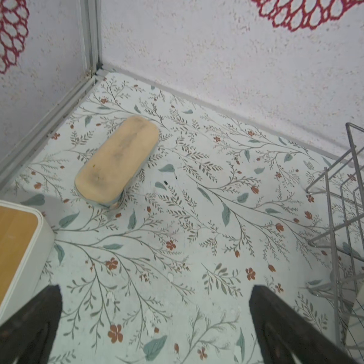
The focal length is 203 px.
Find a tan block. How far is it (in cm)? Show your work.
Position in the image: (118, 157)
Endpoints: (90, 202), (143, 117)
Apparent size = √((143 - 90)² + (202 - 117)²) = 100 px
Actual size ≈ 17.1 cm
Distance = focal length · actual size / apparent size = 203 · 17.1 / 100 = 34.7 cm
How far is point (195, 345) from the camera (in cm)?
25.1
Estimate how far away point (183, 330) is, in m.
0.26
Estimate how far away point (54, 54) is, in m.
0.43
